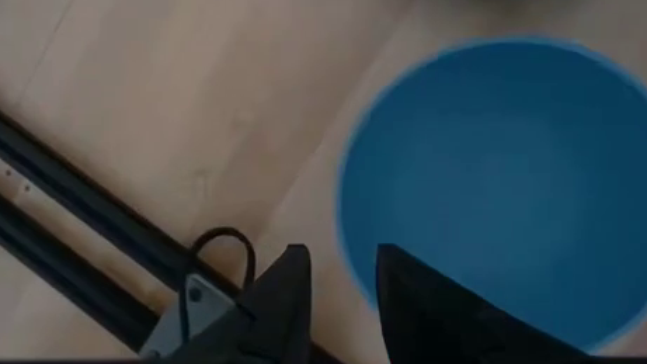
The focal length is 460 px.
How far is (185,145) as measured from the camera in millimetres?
305

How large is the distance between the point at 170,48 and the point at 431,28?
168mm

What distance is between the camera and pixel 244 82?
0.293m

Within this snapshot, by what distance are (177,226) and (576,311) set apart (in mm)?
243

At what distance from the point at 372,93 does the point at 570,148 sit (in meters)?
0.114

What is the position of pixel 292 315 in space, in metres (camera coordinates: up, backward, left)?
(-0.021, -0.070, 0.005)

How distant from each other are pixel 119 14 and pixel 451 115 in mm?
228

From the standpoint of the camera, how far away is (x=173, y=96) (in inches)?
11.92

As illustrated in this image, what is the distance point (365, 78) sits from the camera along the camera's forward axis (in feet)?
0.917

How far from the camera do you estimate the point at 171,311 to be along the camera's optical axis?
0.961 ft

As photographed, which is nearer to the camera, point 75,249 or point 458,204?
point 458,204

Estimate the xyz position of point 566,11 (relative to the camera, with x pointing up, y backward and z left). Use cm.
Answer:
(9.5, -25.7, -13.5)

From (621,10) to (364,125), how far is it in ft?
0.535

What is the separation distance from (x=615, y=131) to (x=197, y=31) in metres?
0.245

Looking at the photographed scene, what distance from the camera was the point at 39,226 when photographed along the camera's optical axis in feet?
1.062

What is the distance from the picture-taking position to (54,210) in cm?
32.3

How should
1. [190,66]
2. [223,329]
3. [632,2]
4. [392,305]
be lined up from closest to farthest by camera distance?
[223,329] → [392,305] → [632,2] → [190,66]

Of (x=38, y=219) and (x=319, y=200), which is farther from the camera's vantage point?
(x=38, y=219)

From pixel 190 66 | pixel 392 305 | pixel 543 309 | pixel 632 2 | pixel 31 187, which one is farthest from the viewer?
pixel 31 187

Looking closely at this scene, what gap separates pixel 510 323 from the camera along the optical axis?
0.225ft

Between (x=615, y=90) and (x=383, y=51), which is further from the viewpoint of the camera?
(x=383, y=51)

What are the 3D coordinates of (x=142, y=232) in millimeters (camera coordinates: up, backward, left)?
(-34, -301, 122)

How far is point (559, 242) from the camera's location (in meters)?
0.250
